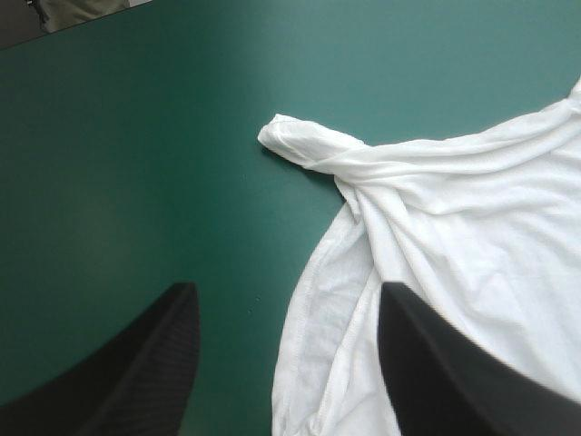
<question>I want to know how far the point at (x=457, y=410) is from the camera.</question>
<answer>About 2.8 inches.</answer>
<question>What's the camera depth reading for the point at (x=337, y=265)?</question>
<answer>About 16.5 inches.</answer>
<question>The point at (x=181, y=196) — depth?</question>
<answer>About 18.6 inches.</answer>
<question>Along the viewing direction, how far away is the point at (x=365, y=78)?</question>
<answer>About 20.0 inches.</answer>
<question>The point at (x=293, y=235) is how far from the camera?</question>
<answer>About 17.3 inches.</answer>
